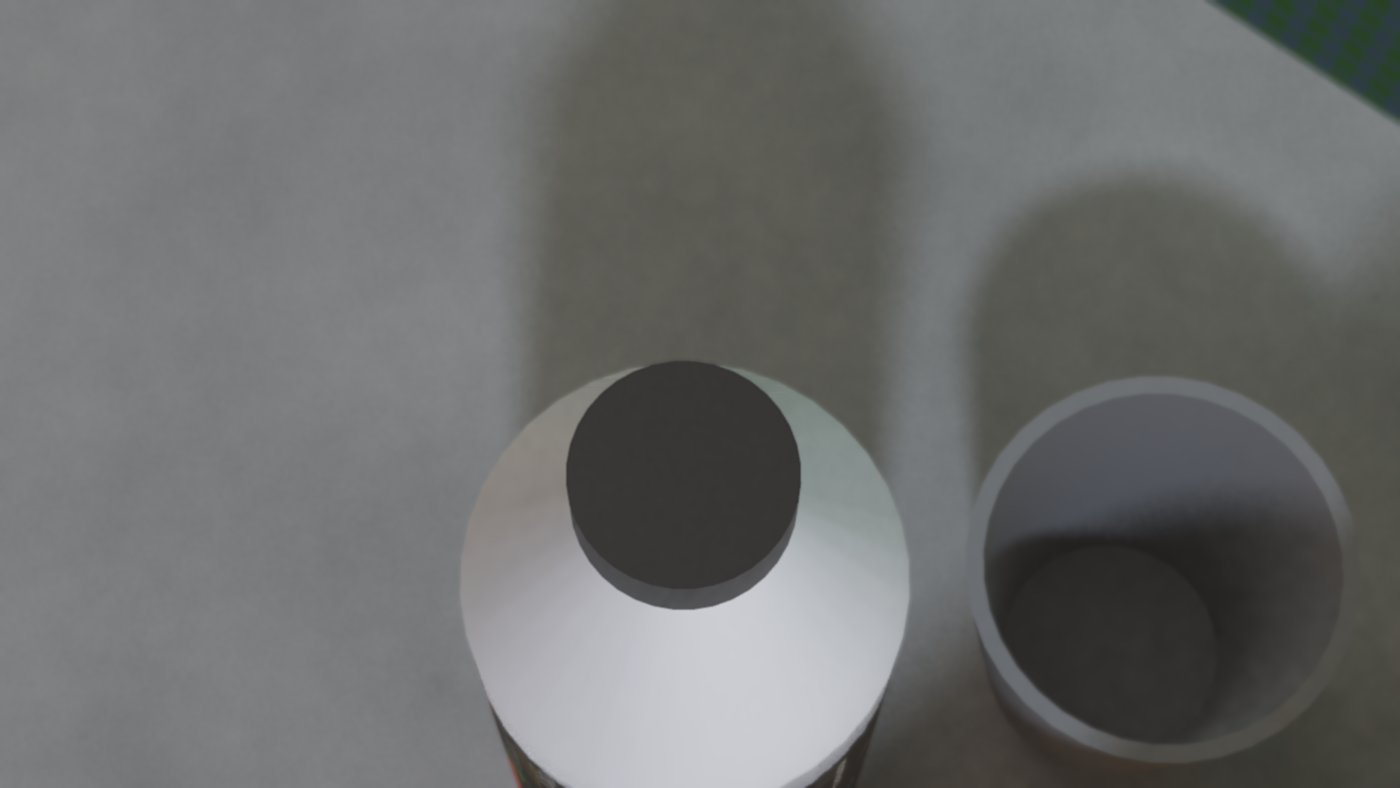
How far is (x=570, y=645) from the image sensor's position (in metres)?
0.450

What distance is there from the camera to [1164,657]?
616 millimetres

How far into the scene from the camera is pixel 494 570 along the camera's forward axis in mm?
465

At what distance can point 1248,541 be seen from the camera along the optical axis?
58.6 centimetres

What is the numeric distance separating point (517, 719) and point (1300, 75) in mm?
257

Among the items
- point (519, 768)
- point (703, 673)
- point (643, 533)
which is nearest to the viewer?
point (643, 533)

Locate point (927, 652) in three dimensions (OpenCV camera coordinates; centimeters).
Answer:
(4.3, 4.9, 62.0)

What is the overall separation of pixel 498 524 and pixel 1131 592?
0.189m

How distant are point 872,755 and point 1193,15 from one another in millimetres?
163

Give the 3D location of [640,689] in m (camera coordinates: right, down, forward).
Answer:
(-0.008, 0.040, 0.448)

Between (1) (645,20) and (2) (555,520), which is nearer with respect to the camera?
(2) (555,520)

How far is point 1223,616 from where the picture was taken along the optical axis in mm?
610

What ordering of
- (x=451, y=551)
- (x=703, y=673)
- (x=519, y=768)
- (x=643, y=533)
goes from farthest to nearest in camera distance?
(x=451, y=551) → (x=519, y=768) → (x=703, y=673) → (x=643, y=533)

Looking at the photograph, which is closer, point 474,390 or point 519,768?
point 519,768

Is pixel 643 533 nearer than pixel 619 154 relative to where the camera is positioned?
Yes

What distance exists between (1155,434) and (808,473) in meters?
0.135

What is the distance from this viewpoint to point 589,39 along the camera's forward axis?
2.141ft

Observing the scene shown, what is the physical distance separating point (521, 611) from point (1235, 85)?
0.823ft

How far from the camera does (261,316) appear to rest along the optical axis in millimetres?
637

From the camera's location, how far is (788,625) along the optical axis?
446mm

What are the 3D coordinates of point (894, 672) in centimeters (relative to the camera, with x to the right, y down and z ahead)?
(3.7, 5.3, 61.9)

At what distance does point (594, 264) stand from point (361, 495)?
0.064 meters

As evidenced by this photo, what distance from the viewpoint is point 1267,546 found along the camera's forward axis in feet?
1.901
